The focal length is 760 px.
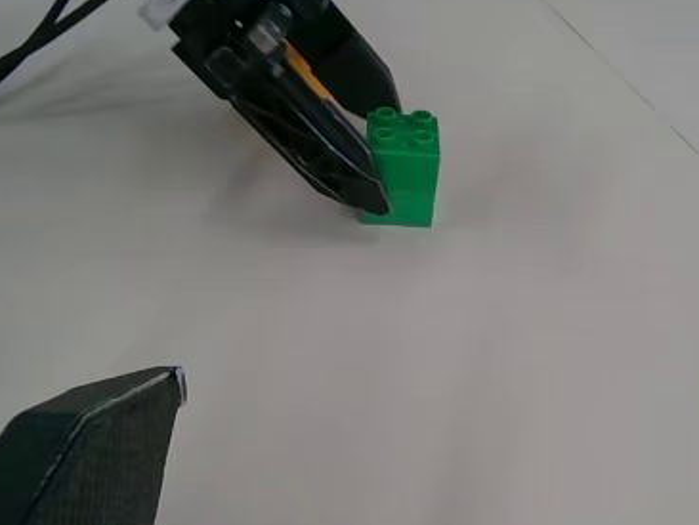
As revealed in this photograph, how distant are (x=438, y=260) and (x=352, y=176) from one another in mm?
51

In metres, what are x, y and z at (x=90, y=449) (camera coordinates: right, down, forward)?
(-0.025, 0.018, 0.073)

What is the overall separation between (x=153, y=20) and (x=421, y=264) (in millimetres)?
133

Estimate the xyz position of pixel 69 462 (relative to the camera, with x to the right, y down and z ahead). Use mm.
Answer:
(-25, 18, 68)

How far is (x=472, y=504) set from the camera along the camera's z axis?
22.2 centimetres

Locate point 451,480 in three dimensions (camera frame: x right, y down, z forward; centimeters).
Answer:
(3.2, 6.8, 22.9)

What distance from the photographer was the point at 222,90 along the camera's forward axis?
0.924 ft

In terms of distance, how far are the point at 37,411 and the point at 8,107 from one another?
36.1cm

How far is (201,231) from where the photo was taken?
0.322 m

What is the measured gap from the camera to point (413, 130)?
0.301m

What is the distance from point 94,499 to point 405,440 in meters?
0.177

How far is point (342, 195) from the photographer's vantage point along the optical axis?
302mm

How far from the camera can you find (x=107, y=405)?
0.258 feet

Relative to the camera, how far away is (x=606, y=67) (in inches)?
17.38

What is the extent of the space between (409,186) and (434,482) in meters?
0.124

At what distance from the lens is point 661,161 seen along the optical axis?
37.1 centimetres

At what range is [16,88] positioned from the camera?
0.408 meters
